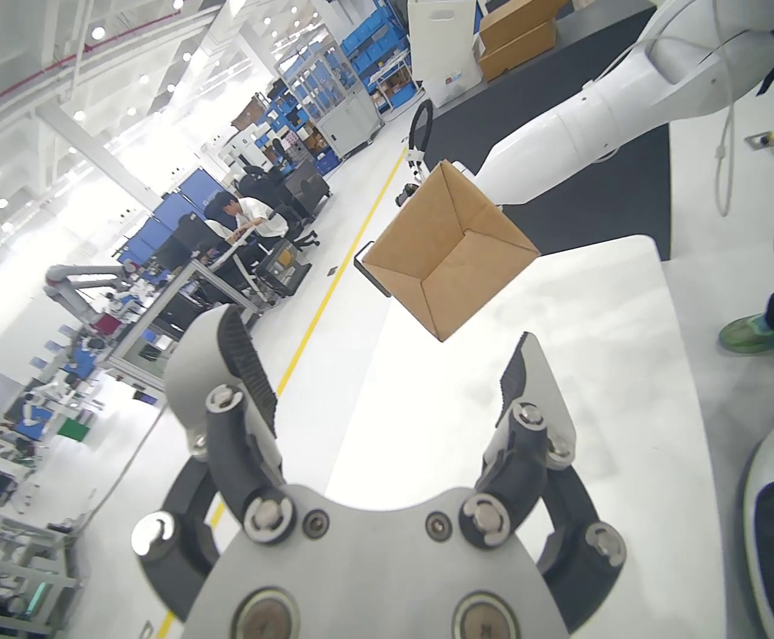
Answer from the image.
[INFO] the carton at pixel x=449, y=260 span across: 82 millimetres
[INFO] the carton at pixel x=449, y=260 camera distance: 195 millimetres
